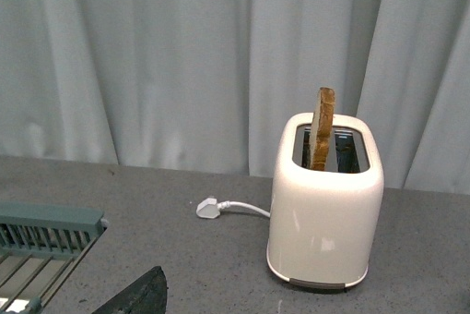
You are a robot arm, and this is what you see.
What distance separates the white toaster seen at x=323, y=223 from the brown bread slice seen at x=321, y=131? 4.0 inches
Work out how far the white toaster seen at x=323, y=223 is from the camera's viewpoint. 16.4 inches
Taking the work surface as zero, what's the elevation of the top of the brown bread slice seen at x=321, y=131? 9.2 inches
